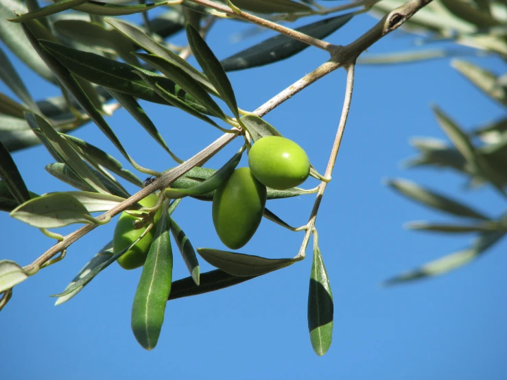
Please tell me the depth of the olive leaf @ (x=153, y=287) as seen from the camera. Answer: The image puts the olive leaf @ (x=153, y=287) at a depth of 23.8 centimetres.
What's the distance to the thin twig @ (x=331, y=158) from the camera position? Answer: The thin twig @ (x=331, y=158) is at a depth of 26.2 centimetres.
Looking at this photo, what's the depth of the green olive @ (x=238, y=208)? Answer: From the lens, the green olive @ (x=238, y=208) is about 23.5 centimetres away.
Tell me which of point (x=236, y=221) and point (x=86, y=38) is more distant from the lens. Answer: In this photo, of point (x=236, y=221) and point (x=86, y=38), the more distant one is point (x=86, y=38).
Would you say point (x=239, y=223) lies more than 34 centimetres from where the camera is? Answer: no
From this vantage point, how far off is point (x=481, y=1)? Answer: From the viewpoint of this photo, point (x=481, y=1) is 34.6 centimetres away.
